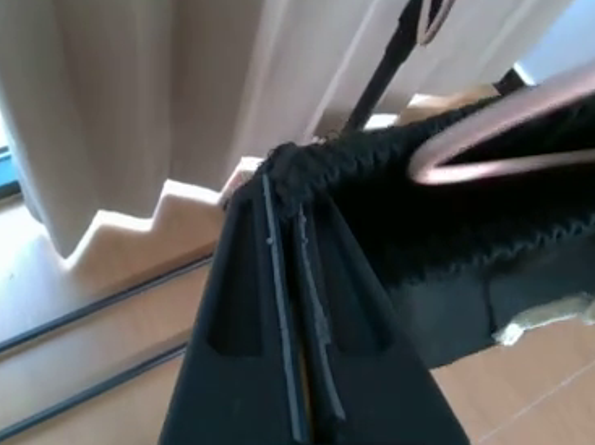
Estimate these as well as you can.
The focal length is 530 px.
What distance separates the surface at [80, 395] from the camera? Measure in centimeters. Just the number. 100.8
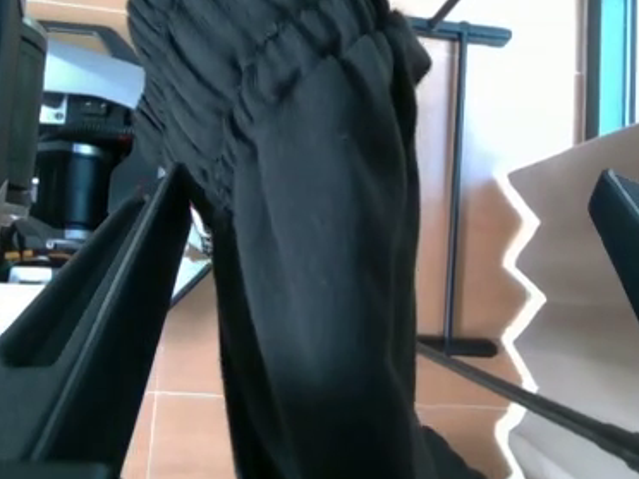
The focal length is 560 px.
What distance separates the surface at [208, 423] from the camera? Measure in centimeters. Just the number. 120.1
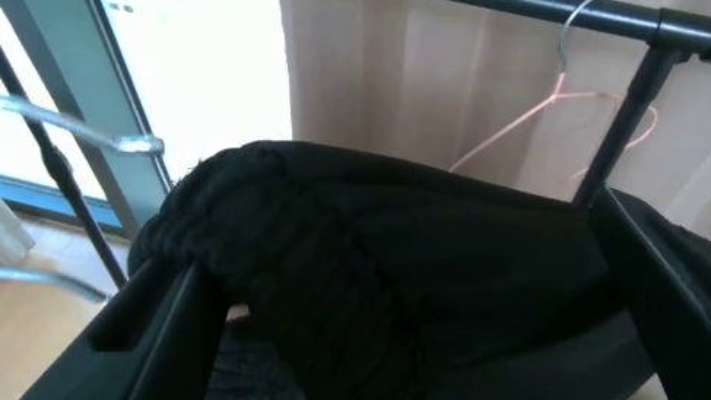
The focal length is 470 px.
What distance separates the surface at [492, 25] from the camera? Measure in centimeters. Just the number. 60.5
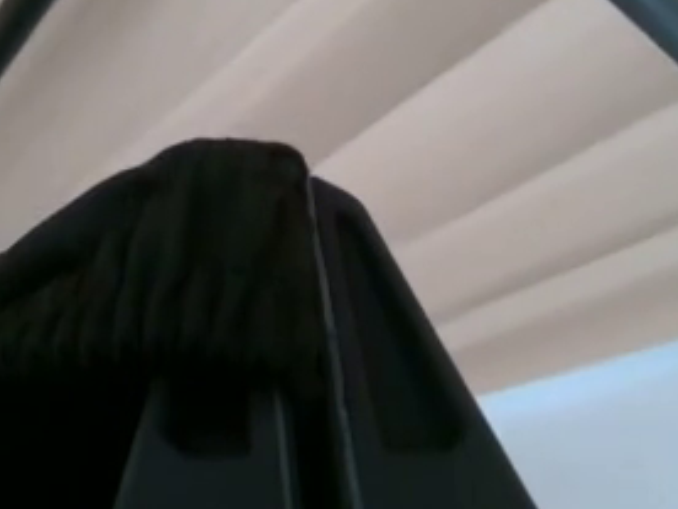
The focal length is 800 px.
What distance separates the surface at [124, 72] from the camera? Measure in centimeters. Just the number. 68.7
